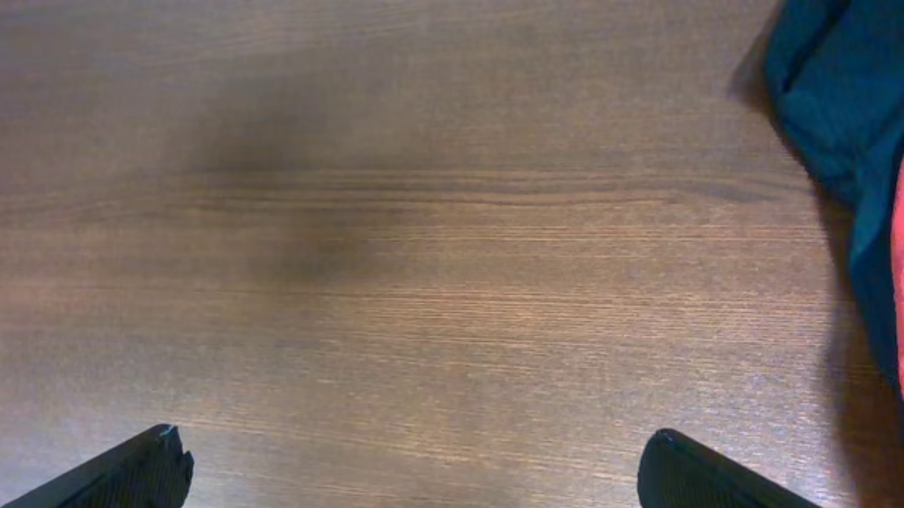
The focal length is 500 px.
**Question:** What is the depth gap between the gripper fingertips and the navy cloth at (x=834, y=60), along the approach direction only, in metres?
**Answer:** about 0.271 metres

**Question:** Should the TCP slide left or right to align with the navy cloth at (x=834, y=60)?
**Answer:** right

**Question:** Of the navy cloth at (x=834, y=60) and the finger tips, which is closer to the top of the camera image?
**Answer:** the navy cloth at (x=834, y=60)

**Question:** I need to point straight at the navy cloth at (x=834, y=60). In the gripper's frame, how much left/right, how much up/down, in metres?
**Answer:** 0.268 metres to the right; 0.065 metres up

